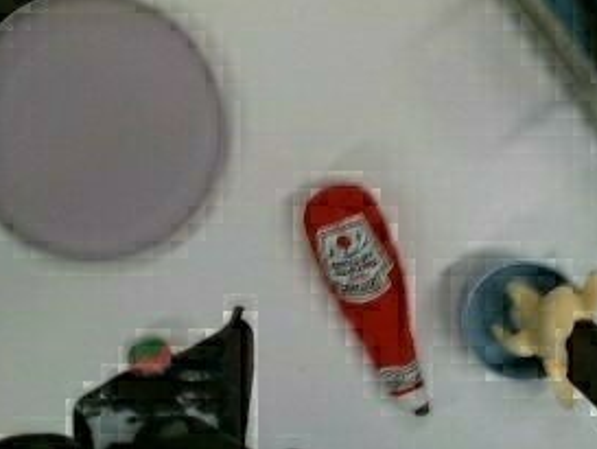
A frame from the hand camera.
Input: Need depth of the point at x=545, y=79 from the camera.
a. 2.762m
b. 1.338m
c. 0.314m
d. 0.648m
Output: d
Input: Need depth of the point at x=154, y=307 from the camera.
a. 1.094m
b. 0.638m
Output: b
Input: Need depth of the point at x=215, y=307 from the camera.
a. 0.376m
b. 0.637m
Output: b
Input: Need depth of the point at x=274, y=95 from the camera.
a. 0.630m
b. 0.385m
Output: a
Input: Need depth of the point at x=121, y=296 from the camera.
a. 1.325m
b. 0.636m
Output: b
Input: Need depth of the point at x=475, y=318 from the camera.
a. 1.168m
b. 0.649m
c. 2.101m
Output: b
